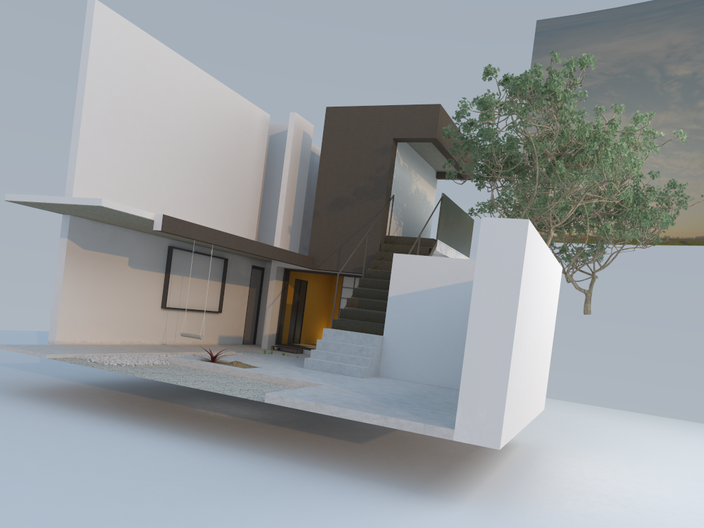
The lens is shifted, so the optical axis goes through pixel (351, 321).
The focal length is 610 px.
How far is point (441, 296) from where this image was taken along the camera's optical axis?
1061 centimetres

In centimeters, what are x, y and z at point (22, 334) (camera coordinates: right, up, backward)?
(-974, -39, -1793)

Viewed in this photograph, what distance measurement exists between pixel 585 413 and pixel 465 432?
1055cm

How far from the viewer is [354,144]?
13735mm

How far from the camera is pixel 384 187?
44.0 feet

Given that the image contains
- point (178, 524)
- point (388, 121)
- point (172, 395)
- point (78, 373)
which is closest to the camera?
point (178, 524)

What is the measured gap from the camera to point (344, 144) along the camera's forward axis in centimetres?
1383

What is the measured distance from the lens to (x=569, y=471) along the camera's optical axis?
28.1 feet

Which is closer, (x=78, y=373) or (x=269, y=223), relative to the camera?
(x=78, y=373)

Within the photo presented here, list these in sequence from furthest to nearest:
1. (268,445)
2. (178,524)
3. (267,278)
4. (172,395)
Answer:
(267,278) > (172,395) > (268,445) > (178,524)

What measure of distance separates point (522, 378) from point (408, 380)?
387 cm

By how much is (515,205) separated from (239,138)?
649cm

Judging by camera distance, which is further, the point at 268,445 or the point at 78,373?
the point at 78,373

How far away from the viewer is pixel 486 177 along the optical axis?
1251 centimetres

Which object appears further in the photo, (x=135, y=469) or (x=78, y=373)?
(x=78, y=373)

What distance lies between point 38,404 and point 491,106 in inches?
319

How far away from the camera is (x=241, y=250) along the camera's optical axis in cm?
1139

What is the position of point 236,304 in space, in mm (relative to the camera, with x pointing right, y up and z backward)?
(-2831, 403, -14836)

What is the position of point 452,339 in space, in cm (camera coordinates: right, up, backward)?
(174, -31, -1051)

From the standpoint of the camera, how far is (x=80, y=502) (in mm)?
5032

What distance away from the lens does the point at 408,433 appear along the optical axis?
32.4 feet

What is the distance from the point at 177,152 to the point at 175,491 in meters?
8.56

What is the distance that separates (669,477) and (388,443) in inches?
165
